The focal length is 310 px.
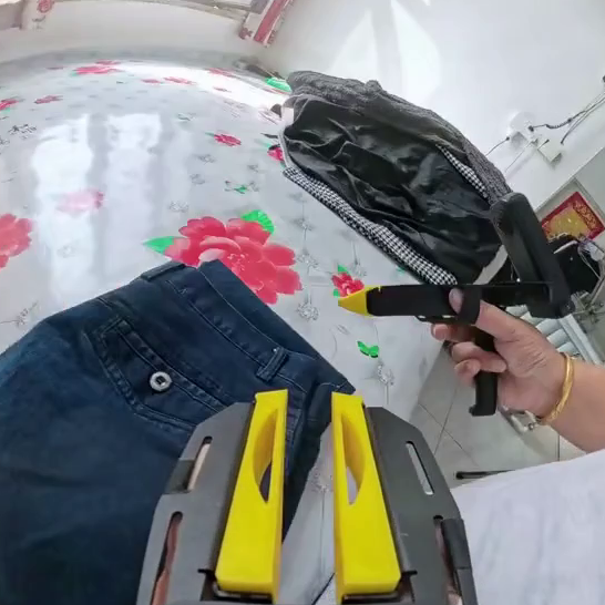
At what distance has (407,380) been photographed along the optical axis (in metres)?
0.500

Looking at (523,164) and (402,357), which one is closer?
(402,357)

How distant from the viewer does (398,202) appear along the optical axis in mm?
872

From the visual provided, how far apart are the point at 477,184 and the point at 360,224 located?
0.421 meters

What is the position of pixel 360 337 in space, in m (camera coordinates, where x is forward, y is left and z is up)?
(0.514, -0.097, -0.056)

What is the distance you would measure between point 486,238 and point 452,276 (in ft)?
0.708

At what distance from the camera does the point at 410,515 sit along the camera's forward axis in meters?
0.062

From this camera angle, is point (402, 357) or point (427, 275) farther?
point (427, 275)

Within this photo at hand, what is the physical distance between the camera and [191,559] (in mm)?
51

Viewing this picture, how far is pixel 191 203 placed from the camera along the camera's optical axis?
572 mm

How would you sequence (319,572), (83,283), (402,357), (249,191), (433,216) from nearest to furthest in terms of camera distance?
1. (319,572)
2. (83,283)
3. (402,357)
4. (249,191)
5. (433,216)

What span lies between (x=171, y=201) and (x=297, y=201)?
312 mm

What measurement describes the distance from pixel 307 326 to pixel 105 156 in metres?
0.579

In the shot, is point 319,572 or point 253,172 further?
point 253,172

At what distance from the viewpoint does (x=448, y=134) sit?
0.871 meters

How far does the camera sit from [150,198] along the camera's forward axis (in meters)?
0.537

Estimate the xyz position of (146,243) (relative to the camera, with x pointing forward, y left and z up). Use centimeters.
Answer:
(45.5, 23.6, 10.2)

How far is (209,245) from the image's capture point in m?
0.510

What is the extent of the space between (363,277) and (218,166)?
1.416 feet

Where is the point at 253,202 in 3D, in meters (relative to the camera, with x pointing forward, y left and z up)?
(0.666, 0.104, 0.217)

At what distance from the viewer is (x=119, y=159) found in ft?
1.959

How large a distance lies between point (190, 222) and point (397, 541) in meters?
0.561

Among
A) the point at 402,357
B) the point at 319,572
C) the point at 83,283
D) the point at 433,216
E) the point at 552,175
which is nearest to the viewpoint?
the point at 319,572
